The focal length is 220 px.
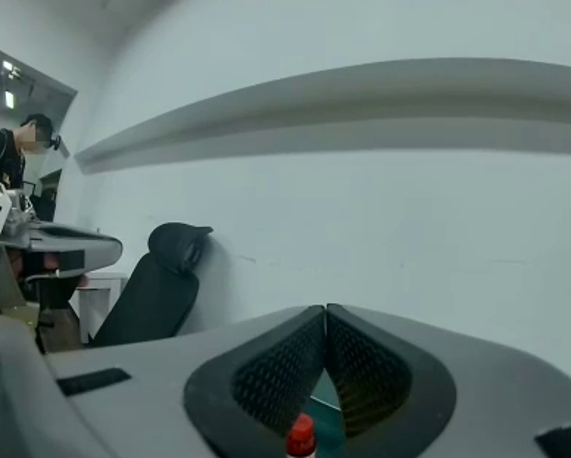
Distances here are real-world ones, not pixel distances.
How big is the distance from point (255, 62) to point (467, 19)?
2.013 feet

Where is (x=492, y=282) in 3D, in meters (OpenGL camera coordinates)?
(0.464, -0.142, -0.380)

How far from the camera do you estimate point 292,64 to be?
50.9 centimetres

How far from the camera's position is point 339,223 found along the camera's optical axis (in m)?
0.580

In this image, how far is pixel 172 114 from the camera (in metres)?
0.808

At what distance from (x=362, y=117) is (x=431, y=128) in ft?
0.660

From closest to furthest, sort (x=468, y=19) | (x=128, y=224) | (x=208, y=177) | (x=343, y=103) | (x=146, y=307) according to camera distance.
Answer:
(x=468, y=19) → (x=343, y=103) → (x=146, y=307) → (x=208, y=177) → (x=128, y=224)

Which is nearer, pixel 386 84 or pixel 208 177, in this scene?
pixel 386 84

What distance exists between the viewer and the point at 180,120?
2.819ft

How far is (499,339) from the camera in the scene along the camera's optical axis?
1.177 ft

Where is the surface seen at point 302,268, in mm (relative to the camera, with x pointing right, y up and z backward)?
(46, -111, -623)

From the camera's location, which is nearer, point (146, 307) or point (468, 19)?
point (468, 19)

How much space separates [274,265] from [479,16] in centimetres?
88.8

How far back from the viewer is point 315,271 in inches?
23.73

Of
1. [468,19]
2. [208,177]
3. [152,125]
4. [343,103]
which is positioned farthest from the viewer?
[152,125]

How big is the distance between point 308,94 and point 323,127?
0.108m

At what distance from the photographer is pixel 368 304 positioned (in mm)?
526

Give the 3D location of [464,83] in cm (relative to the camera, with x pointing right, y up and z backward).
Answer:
(43.1, 35.2, -36.1)

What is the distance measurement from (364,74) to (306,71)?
149mm

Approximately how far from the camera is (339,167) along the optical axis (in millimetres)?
590

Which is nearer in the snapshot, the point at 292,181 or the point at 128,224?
the point at 292,181

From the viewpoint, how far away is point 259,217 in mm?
710

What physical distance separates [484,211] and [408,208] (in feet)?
0.625
